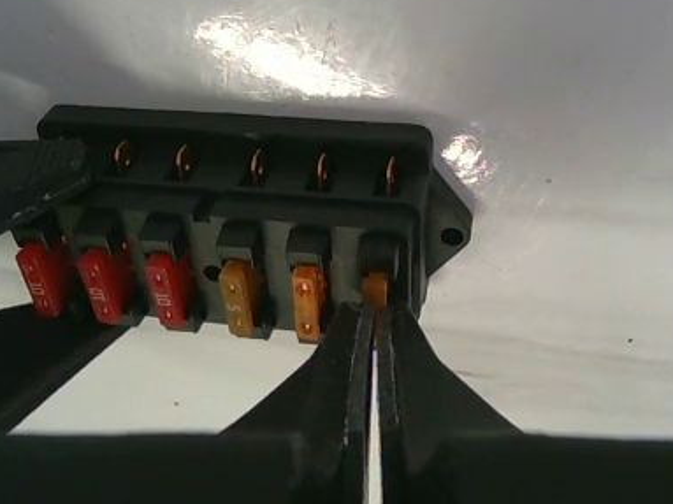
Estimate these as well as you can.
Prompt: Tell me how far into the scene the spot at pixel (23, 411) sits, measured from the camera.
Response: 157 mm

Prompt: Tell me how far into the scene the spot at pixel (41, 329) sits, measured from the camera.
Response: 172 mm

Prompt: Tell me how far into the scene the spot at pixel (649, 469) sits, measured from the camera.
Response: 32 mm

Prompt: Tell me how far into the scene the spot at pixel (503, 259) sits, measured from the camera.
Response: 175 mm

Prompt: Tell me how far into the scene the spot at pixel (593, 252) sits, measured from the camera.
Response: 167 mm

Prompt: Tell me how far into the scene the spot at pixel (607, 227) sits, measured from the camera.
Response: 161 mm

